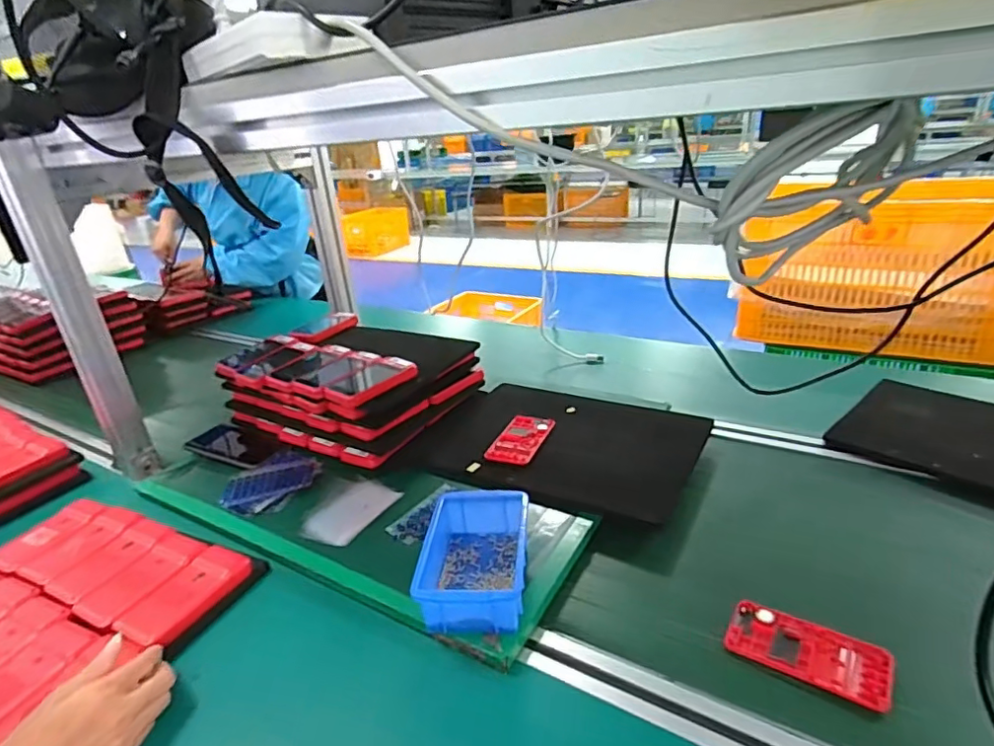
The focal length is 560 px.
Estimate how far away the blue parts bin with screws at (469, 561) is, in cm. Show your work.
Edge pixels: (469, 490), (469, 634)
Real span ≈ 14.2 cm
Span in the image = 634 - 490 = 144 px
Distance = focal length × real span / span in the image = 560 × 14.2 / 144 = 55.2 cm
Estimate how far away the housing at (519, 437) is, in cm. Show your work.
Edge pixels: (484, 459), (554, 421)
Real span ≈ 11.1 cm
Span in the image = √((554 - 484)² + (459 - 421)²) = 80 px
Distance = focal length × real span / span in the image = 560 × 11.1 / 80 = 77.7 cm
